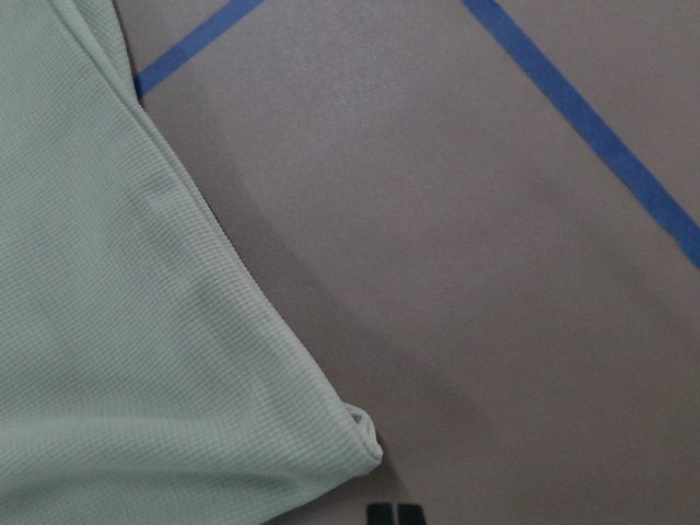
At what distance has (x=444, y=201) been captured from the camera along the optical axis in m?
0.190

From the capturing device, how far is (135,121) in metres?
0.201

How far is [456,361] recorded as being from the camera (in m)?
0.181

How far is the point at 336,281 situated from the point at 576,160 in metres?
0.099

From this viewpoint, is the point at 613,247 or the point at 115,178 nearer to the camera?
the point at 613,247

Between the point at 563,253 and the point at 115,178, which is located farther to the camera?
the point at 115,178

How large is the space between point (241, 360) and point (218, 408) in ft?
0.065

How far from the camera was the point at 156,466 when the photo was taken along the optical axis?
183mm

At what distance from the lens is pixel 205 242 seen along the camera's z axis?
0.626ft

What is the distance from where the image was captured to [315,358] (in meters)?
0.189

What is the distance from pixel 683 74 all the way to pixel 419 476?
6.79 inches

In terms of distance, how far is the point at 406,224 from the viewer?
0.626ft

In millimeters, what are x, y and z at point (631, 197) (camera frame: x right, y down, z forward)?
(99, -23, 179)

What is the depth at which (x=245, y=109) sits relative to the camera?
20.8 cm

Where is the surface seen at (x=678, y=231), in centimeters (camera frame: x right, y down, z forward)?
(11.3, -1.0, 17.5)

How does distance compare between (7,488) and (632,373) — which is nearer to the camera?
(632,373)

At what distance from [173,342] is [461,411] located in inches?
4.25

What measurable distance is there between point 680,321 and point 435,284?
0.083 meters

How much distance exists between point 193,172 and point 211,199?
15mm

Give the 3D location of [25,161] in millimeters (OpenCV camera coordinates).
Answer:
(-139, -42, 215)

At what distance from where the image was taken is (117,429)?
0.618 ft
